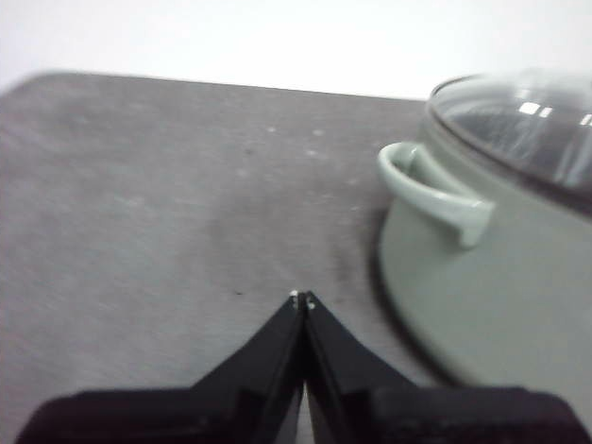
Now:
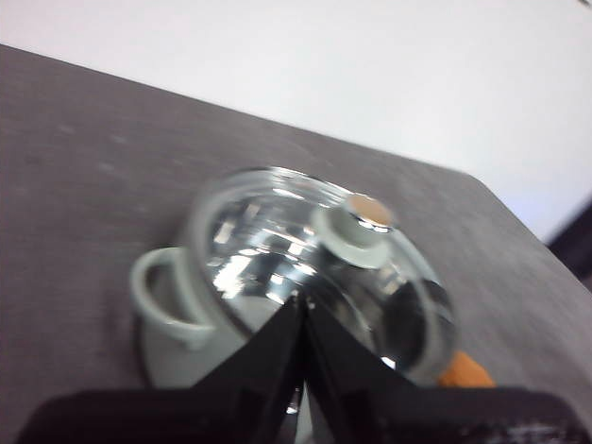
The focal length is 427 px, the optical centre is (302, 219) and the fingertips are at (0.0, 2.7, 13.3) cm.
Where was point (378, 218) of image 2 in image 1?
out of view
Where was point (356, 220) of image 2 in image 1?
out of view
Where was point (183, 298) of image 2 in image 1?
[441, 178]
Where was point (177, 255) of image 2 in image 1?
[419, 149]
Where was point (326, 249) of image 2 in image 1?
out of view
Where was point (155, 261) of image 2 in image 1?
[397, 153]
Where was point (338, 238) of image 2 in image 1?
out of view
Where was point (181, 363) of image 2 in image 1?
[447, 272]
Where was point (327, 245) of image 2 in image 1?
out of view
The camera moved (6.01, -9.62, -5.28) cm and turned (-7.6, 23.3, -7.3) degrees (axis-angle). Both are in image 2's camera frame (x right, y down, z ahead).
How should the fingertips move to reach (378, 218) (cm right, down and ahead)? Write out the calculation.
In image 1: out of view, so can't triangulate
Estimated depth ~ 31.9 cm
Right of the camera = (x - centre x) * depth / focal length = (378 - 302) * 31.9 / 427 = 5.7 cm
Down from the camera = (y - centre y) * depth / focal length = (218 - 219) * 31.9 / 427 = -0.1 cm
Offset = (right, down, depth) - fingertips = (5.7, -0.1, 31.9) - (0.0, 2.7, 13.3) = (5.7, -2.8, 18.6) cm
Is that point where the fingertips would close? no
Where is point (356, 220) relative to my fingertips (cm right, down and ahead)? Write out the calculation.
In image 1: out of view, so can't triangulate
Estimated depth ~ 31.1 cm
Right of the camera = (x - centre x) * depth / focal length = (356 - 302) * 31.1 / 427 = 3.9 cm
Down from the camera = (y - centre y) * depth / focal length = (220 - 219) * 31.1 / 427 = 0.1 cm
Offset = (right, down, depth) - fingertips = (3.9, 0.1, 31.1) - (0.0, 2.7, 13.3) = (3.9, -2.6, 17.8) cm
Is that point where the fingertips would close? no
